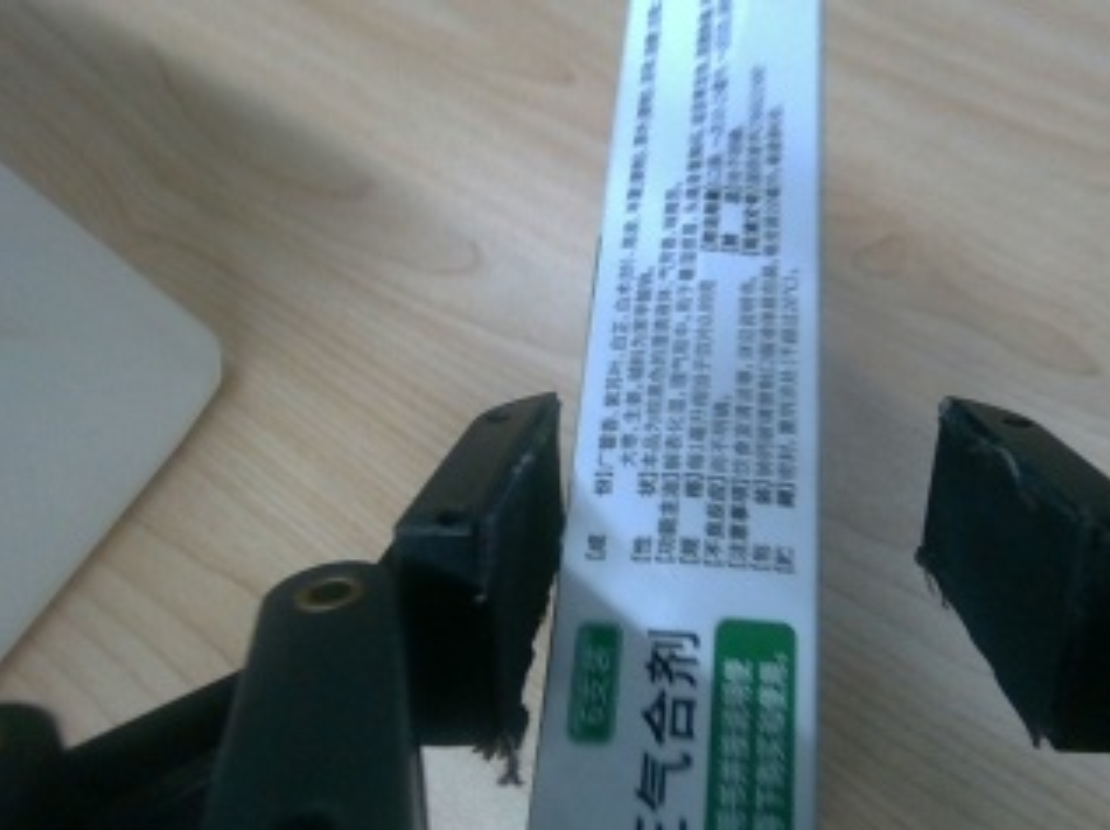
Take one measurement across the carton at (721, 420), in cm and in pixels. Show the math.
Actual size ≈ 2.6 cm
Edges: (579, 417), (817, 423)
Size in pixels = sqrt((817 - 579)^2 + (423 - 417)^2) = 238 px
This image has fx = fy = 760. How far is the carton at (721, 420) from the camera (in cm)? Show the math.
Distance = focal length * actual size / size in pixels = 760 * 2.6 / 238 = 8.3 cm
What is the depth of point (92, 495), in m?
0.167
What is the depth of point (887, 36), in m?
0.221
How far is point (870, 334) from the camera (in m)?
0.188
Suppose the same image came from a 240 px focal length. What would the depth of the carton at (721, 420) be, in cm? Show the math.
Distance = focal length * actual size / size in pixels = 240 * 2.6 / 238 = 2.6 cm
